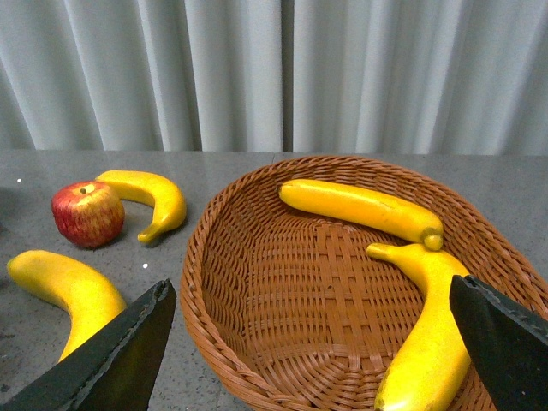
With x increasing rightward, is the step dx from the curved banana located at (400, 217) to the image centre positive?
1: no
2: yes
1
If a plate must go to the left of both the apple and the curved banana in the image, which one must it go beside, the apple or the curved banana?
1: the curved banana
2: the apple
2
